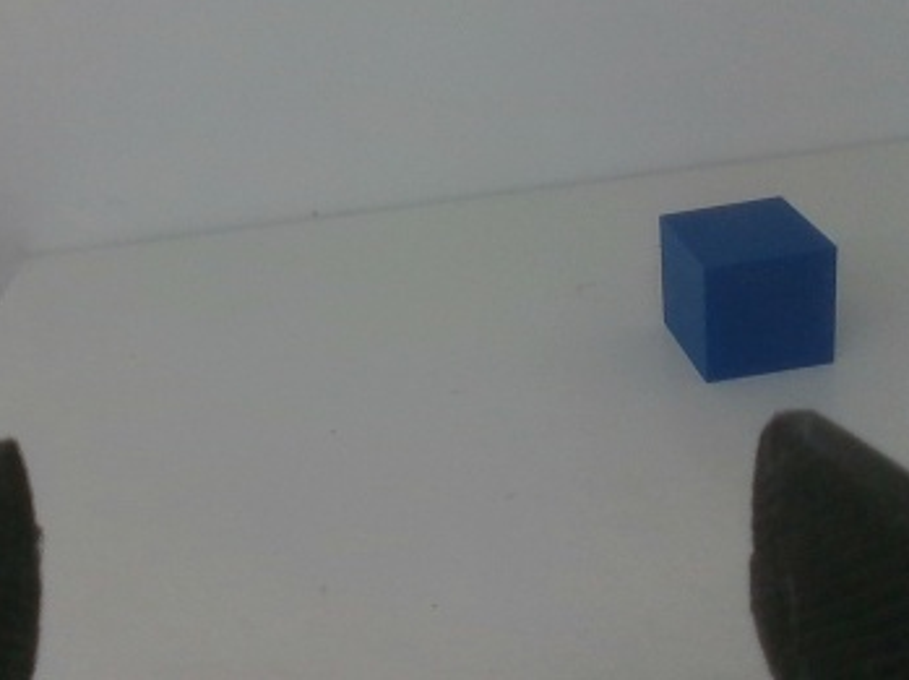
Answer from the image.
The blue cube lies to the gripper's right.
